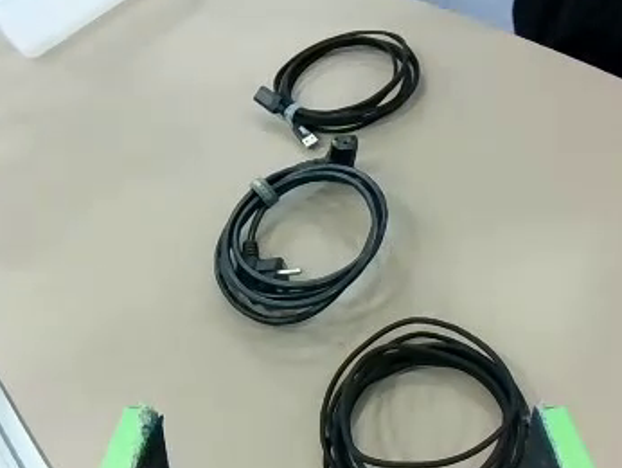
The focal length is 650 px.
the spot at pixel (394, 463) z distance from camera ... 38.2 centimetres
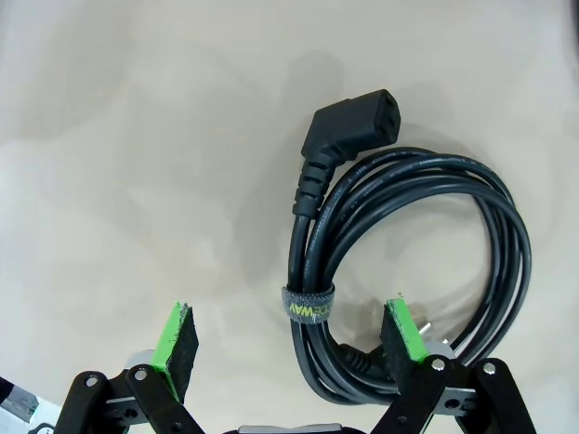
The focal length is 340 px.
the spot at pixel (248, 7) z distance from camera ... 13.6 centimetres
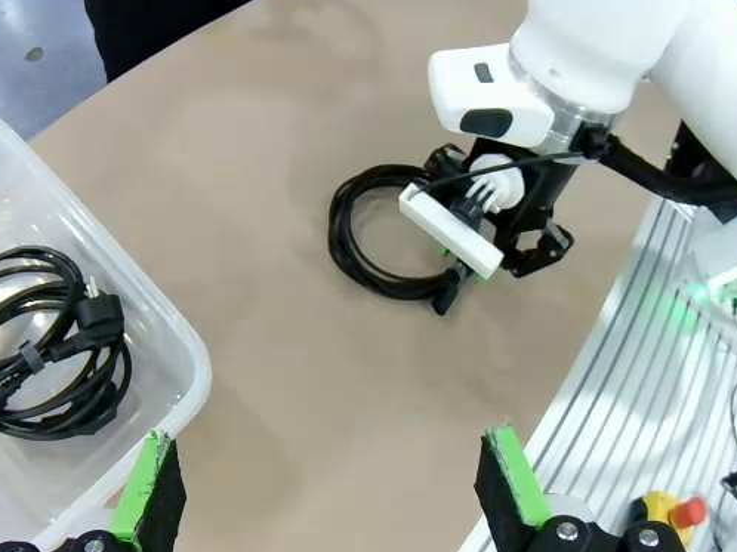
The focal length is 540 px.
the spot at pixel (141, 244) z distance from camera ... 47.5 centimetres
